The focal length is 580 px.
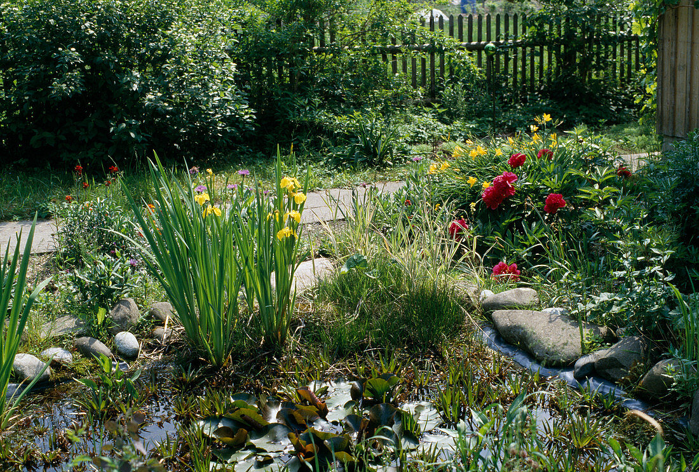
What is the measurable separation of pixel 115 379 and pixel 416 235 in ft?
5.52

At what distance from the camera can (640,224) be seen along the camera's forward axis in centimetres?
300

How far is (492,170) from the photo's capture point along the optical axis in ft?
13.4

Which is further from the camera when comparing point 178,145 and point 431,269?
point 178,145

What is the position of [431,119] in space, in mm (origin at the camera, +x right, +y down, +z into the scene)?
(1138, -1617, 7965)

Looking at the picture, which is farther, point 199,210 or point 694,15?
point 694,15

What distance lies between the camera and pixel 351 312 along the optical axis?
9.60 ft

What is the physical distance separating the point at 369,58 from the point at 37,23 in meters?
4.28

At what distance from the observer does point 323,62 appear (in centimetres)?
820

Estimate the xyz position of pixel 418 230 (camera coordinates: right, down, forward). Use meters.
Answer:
(0.39, -0.03, 3.28)

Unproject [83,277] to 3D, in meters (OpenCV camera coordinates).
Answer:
(-1.36, 0.21, 2.94)

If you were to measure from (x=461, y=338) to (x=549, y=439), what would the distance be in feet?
2.73

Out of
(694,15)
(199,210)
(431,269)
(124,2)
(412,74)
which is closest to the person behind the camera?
(199,210)

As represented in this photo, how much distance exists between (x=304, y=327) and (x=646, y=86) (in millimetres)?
5278

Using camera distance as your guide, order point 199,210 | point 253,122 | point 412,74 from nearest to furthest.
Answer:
point 199,210 → point 253,122 → point 412,74

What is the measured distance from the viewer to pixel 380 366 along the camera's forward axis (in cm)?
261

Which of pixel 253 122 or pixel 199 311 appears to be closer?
pixel 199 311

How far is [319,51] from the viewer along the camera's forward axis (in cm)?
837

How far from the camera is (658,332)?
2.55 metres

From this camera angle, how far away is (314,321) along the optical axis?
2910 mm

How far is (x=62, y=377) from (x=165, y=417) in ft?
2.13

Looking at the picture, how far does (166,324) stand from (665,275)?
2544 mm

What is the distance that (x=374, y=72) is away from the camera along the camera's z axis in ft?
27.3
